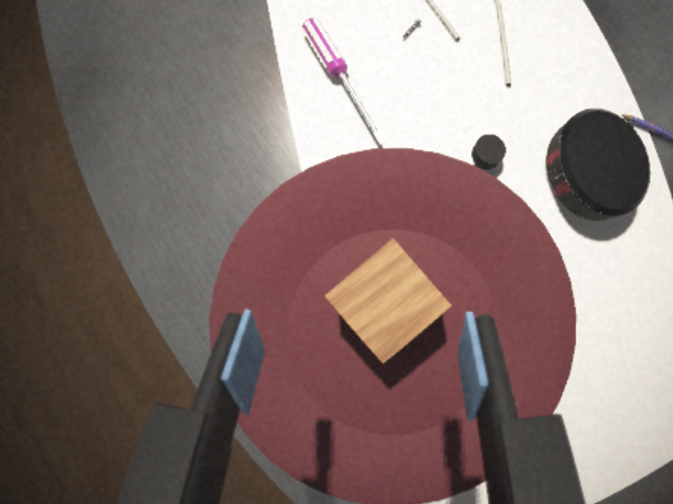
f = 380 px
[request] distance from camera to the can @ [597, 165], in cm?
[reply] ~21.8 cm
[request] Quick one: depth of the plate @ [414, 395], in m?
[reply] ~0.257 m
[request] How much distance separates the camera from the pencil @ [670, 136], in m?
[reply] ~0.232 m
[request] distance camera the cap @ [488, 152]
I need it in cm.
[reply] ~24.9 cm
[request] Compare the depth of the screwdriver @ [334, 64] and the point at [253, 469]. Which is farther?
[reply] the point at [253, 469]
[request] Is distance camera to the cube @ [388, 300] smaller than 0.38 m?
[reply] yes
